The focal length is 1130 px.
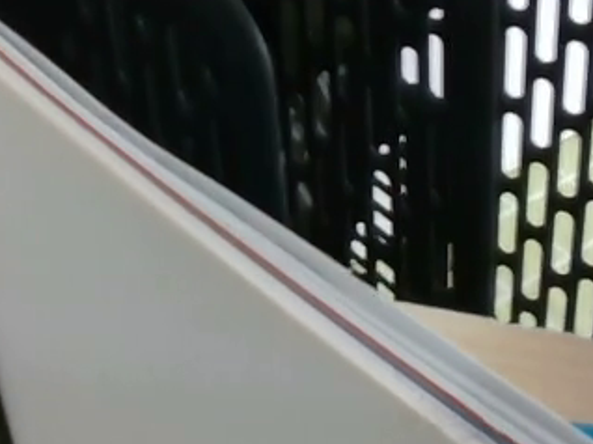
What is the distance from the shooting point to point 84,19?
33.5 cm

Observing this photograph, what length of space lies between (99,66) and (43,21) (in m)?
0.028

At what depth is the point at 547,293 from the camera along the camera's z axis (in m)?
0.453

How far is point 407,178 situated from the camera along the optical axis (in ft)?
1.374

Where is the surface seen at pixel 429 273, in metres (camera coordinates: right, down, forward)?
(0.050, 0.019, 0.430)

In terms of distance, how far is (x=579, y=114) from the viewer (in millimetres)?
397

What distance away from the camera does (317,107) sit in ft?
1.422

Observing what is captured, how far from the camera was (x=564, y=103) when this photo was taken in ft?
1.322

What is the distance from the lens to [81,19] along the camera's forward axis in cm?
33.6

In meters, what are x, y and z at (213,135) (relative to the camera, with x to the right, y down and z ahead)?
(-0.023, -0.024, 0.308)

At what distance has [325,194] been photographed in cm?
45.0
